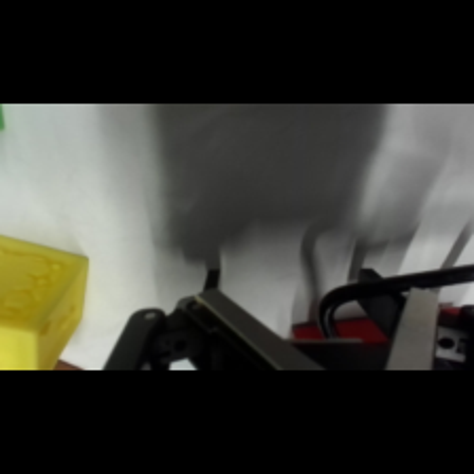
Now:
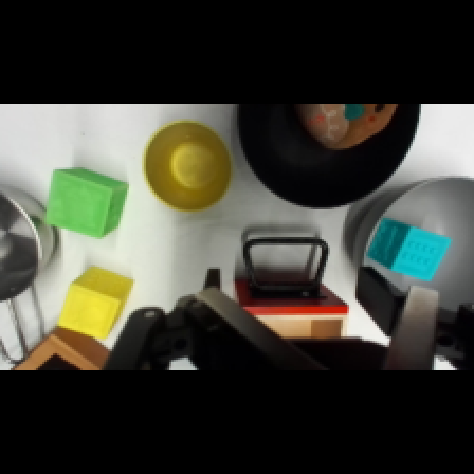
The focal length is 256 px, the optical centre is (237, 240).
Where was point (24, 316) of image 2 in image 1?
out of view
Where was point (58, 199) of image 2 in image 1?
out of view
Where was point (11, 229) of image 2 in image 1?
out of view
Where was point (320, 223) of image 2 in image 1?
out of view
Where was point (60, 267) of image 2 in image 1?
out of view
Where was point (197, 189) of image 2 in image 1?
out of view
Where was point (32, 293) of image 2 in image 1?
out of view
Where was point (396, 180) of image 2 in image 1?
out of view
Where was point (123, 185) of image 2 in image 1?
out of view
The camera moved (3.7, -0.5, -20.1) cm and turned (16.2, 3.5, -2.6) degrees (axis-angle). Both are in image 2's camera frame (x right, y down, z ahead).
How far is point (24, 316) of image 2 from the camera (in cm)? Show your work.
Match in image 1: out of view, so can't triangulate
Depth by eye: about 34.1 cm
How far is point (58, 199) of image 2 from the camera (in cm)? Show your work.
Match in image 1: out of view, so can't triangulate
Depth by eye: about 26.0 cm
